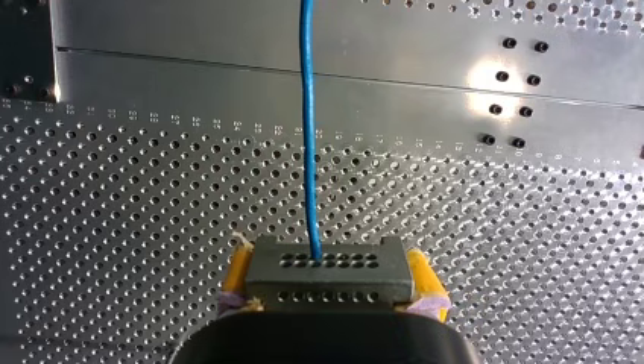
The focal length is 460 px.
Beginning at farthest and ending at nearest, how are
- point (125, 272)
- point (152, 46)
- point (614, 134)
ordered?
point (125, 272) → point (614, 134) → point (152, 46)

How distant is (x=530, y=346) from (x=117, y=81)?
0.523 metres

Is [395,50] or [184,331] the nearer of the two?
[395,50]

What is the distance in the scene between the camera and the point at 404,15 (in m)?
0.416

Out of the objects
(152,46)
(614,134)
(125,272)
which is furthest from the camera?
(125,272)

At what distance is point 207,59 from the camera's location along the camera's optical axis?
0.427 m

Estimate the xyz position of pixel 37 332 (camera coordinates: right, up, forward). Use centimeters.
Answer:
(-32.2, -15.5, 51.5)

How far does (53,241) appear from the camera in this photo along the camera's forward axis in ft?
1.580

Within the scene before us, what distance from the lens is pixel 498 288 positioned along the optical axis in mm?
503

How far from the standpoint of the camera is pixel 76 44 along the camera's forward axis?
0.422 metres

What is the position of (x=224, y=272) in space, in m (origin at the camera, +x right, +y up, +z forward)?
(-0.108, -0.084, 0.495)

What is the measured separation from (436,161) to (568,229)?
163 millimetres

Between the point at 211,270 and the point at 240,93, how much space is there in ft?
0.631

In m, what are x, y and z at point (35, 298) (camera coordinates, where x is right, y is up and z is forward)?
(-0.315, -0.113, 0.502)

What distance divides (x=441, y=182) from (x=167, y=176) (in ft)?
0.907

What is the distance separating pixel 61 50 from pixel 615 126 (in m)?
0.532

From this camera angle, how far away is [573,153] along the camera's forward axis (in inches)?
17.97

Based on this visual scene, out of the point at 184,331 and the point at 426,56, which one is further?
the point at 184,331

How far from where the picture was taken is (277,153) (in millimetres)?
458

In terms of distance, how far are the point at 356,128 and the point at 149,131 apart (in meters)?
0.201

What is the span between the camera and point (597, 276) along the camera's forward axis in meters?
0.500

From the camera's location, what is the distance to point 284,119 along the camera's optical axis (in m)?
0.444

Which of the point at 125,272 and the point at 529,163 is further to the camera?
the point at 125,272
